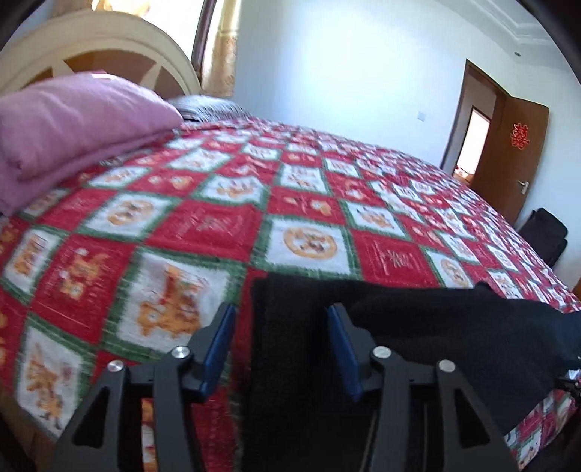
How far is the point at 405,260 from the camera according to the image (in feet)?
0.732

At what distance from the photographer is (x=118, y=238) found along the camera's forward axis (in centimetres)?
16.2

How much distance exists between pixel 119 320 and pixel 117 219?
11.8 centimetres

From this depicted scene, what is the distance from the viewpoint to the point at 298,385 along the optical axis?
0.096 m

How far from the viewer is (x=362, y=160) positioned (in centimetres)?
64.4

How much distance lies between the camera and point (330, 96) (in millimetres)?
1928

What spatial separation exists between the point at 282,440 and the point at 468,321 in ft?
0.591

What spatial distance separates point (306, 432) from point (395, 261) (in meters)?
0.184

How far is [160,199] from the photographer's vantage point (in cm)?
22.6

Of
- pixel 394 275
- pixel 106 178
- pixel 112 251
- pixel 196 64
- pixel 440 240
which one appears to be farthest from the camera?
pixel 196 64

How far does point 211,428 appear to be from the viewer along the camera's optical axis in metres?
0.081

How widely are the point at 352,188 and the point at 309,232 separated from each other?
8.30 inches

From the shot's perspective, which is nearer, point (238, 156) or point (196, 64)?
point (238, 156)

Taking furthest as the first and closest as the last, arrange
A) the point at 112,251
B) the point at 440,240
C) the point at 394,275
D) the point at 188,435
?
the point at 440,240 → the point at 394,275 → the point at 112,251 → the point at 188,435

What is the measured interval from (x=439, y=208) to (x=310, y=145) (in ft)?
1.395

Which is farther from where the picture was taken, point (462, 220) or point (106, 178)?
point (462, 220)

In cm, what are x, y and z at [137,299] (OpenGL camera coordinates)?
(-10.3, -4.2, -12.6)

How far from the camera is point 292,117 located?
206.0cm

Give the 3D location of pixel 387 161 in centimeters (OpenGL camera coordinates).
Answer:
(40.9, 31.5, -86.8)

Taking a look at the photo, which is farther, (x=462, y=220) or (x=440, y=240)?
(x=462, y=220)

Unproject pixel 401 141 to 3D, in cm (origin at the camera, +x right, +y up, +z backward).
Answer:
(118.9, 101.6, -209.8)

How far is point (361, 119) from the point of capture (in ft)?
6.644

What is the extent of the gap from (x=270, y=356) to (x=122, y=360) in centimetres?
9.2
